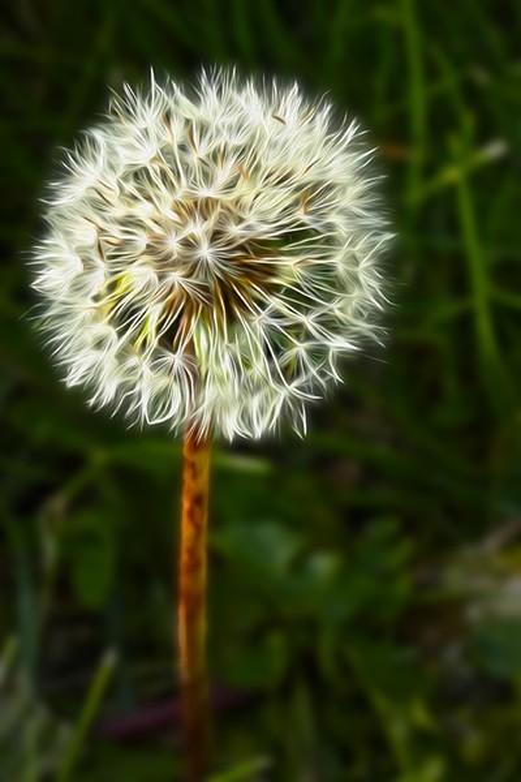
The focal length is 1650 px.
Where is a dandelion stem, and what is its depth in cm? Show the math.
Position in the image: (194, 606)
Edge pixels: (192, 429), (194, 781)
Span in pixels = √((194 - 192)² + (781 - 429)²) = 352 px
Actual span ≈ 4.4 cm
Depth = focal length × actual span / span in pixels = 1650 × 4.4 / 352 = 20.6 cm
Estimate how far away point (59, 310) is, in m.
0.20
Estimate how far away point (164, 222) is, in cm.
19.3
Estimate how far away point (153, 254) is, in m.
0.19
